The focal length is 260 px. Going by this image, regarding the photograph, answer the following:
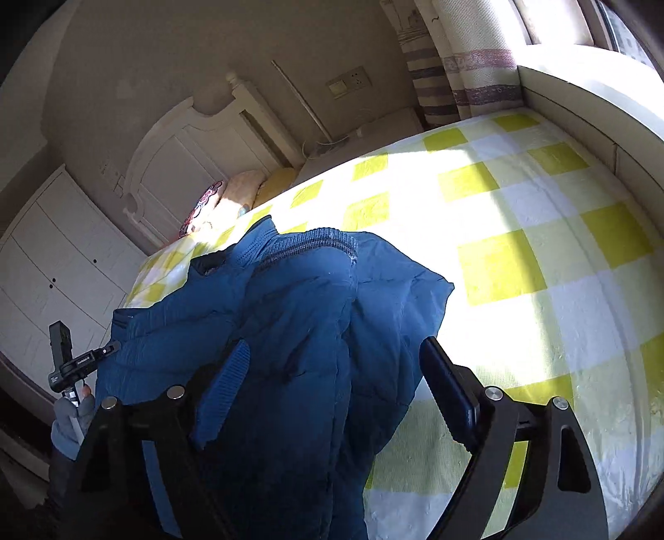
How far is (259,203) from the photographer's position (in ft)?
3.365

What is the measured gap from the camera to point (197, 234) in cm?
64.4

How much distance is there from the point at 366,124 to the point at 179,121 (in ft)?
3.060

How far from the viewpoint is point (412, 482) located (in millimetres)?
98

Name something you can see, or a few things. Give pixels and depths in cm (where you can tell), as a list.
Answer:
- blue puffer jacket (299, 316)
- checked bedspread (518, 233): 15.3 cm

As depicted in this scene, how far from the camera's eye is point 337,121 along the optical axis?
3.135 feet

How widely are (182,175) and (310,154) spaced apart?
807 millimetres

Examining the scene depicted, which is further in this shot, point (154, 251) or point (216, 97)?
point (154, 251)

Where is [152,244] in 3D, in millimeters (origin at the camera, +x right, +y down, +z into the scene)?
(-1595, -273, 1833)

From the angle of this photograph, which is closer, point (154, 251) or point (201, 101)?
point (201, 101)

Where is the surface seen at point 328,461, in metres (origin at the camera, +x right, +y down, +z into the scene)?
(-0.003, 0.083, 0.093)

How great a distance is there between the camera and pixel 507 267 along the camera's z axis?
0.475ft

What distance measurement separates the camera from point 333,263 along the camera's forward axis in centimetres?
17.9

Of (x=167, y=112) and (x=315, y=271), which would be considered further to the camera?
(x=167, y=112)

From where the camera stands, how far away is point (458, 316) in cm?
14.7

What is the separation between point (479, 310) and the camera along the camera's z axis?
140mm

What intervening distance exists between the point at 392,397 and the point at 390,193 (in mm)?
217

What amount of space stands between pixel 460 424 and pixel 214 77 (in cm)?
134.0
